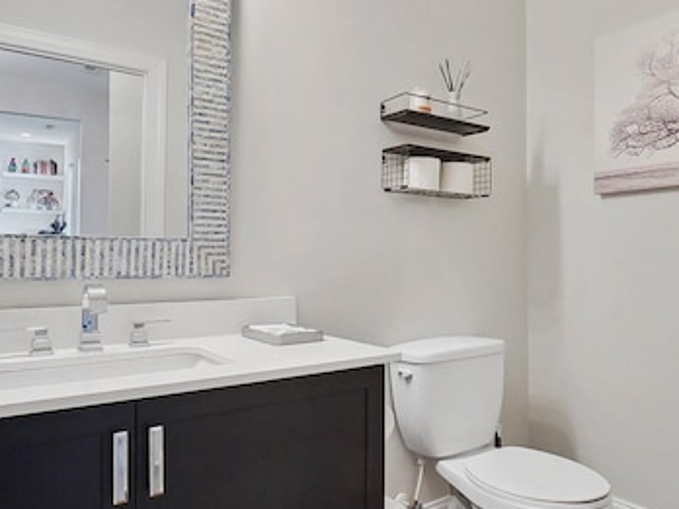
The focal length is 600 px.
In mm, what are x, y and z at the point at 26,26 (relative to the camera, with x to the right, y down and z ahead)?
(-734, -552, 1554)

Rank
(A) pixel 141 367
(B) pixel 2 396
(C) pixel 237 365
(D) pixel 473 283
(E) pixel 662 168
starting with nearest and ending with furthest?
(B) pixel 2 396 < (C) pixel 237 365 < (A) pixel 141 367 < (E) pixel 662 168 < (D) pixel 473 283

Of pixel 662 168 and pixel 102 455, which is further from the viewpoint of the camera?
pixel 662 168

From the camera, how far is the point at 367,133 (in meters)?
2.06

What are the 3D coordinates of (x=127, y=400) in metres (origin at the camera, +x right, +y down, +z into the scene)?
(-0.36, 0.25, 1.13)

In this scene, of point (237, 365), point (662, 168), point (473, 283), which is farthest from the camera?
point (473, 283)

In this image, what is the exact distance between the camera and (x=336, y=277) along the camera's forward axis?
6.58 feet

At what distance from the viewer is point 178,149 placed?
1.73 m

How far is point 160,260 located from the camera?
1.70 metres

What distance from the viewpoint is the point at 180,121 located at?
1732 millimetres

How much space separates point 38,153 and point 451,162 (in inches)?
50.0

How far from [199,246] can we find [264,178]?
0.29 metres

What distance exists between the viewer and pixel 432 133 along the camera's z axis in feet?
7.34

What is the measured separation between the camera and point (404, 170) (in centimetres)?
210

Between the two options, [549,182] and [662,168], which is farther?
[549,182]

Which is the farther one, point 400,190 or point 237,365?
point 400,190

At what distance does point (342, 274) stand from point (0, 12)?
1128mm

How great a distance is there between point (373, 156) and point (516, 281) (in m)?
0.88

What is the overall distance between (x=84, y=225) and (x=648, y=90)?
1.82 metres

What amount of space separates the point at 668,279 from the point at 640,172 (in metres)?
0.39

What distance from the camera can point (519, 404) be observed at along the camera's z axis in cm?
247

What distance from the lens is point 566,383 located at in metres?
2.32

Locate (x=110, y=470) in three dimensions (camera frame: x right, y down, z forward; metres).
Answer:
(-0.38, 0.37, 1.12)
